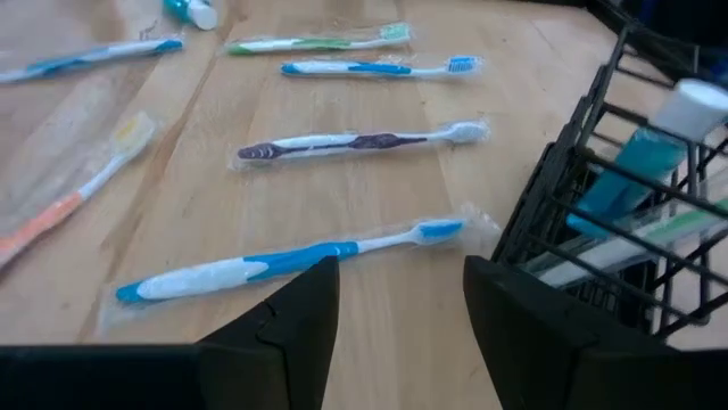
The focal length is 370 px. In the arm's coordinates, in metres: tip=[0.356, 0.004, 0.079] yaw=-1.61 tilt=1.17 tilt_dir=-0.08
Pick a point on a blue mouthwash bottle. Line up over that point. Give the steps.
Blue mouthwash bottle: at (694, 112)
Spot straight below the gripper: (374, 379)
Offset right in the picture ≈ 0.137 m
Offset up in the picture ≈ 0.081 m
Picture right, in the arm's axes = (cos(yaw), sin(yaw)) = (cos(-1.61), sin(-1.61)) = (-0.039, -0.999)
Picture up, in the arm's axes = (-sin(yaw), cos(yaw)) = (0.999, -0.039)
Move = offset right · picture right + offset up · picture up = 0.137 · (-0.039, -0.999) + 0.081 · (0.999, -0.039) = (0.076, -0.140) m
New position = tip + move = (0.356, 0.004) + (0.076, -0.140) = (0.432, -0.136) m
Distance to move = √(0.076² + (-0.140)²) = 0.159 m
Lined up before moving (within 0.02 m)? 0.159 ≥ 0.02, so no
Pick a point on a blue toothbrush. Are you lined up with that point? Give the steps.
Blue toothbrush: at (225, 273)
Spot straight below the gripper: (374, 379)
Offset right in the picture ≈ -0.076 m
Offset up in the picture ≈ 0.045 m
Picture right, in the arm's axes = (cos(yaw), sin(yaw)) = (cos(-1.61), sin(-1.61)) = (-0.039, -0.999)
Picture up, in the arm's axes = (-sin(yaw), cos(yaw)) = (0.999, -0.039)
Move = offset right · picture right + offset up · picture up = -0.076 · (-0.039, -0.999) + 0.045 · (0.999, -0.039) = (0.048, 0.074) m
New position = tip + move = (0.356, 0.004) + (0.048, 0.074) = (0.404, 0.078) m
Distance to move = √(0.048² + 0.074²) = 0.088 m
Lined up (within 0.02 m)? 0.088 ≥ 0.02, so no
